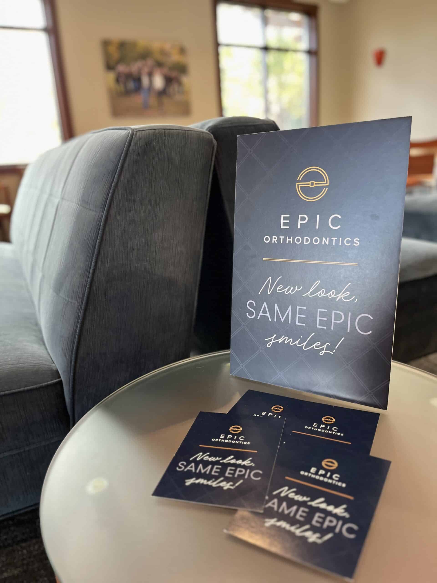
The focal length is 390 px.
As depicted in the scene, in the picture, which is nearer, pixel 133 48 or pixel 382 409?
pixel 382 409

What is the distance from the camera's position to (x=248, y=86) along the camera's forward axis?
5039 millimetres

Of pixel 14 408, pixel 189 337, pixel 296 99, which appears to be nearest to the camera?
pixel 14 408

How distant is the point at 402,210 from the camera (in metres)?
0.42

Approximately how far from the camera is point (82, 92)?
4.06m

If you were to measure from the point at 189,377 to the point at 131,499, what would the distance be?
0.82ft

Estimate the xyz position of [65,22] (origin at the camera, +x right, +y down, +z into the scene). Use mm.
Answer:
(-1517, -2660, 3850)

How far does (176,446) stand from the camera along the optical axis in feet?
1.51

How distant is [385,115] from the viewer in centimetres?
518

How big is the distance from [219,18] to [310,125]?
1.92m

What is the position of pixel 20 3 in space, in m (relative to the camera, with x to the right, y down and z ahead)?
(-1.90, -2.75, 3.72)

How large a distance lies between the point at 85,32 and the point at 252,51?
2.10 metres

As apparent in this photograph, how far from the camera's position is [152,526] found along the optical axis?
0.36 m

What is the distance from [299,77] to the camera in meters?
5.43

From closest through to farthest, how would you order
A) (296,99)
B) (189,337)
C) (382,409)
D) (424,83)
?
(382,409) → (189,337) → (424,83) → (296,99)

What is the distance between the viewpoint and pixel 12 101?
390 centimetres

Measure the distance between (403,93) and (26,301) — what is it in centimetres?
524

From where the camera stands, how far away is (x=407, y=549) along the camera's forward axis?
1.06 ft

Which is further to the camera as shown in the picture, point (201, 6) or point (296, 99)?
point (296, 99)

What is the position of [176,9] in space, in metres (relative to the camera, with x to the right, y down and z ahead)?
(-0.46, -3.10, 4.28)

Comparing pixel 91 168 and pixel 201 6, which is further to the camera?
pixel 201 6

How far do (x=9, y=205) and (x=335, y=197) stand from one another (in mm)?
3862

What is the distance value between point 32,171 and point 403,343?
1.76m
